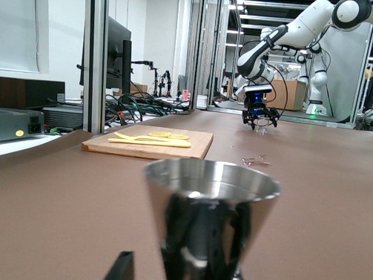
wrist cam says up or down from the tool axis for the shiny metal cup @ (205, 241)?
up
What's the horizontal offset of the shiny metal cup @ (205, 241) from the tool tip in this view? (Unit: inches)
right by 0.5
